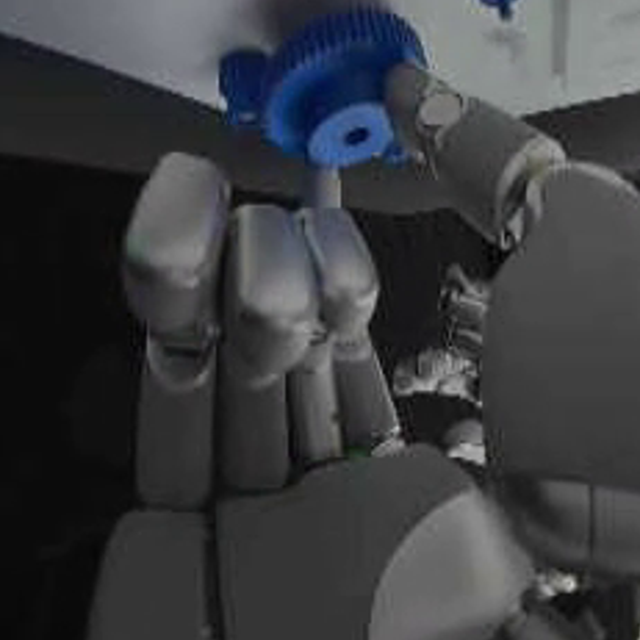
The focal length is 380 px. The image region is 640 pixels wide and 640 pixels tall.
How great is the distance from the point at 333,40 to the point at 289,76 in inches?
0.65

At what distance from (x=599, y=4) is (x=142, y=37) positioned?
16.5 cm

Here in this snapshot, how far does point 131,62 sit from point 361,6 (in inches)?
3.58

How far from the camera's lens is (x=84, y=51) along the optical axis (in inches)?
4.37

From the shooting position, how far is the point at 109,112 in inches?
6.82

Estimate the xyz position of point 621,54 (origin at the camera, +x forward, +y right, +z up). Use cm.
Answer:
(11.6, 13.9, 9.7)

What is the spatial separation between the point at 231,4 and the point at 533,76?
151 mm

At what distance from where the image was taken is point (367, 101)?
0.350ft

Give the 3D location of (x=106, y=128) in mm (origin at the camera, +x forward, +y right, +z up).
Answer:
(193, -130, 82)

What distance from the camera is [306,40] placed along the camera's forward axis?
10.1cm

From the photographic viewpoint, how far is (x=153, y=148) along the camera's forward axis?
9.24 inches

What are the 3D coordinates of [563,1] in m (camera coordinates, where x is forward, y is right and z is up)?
(0.089, 0.082, 0.087)

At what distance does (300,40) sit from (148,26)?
0.06 m

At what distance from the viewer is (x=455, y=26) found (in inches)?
4.58

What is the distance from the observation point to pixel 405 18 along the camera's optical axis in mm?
112

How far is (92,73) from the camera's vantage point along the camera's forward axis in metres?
0.14

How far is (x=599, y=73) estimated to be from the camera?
0.453ft
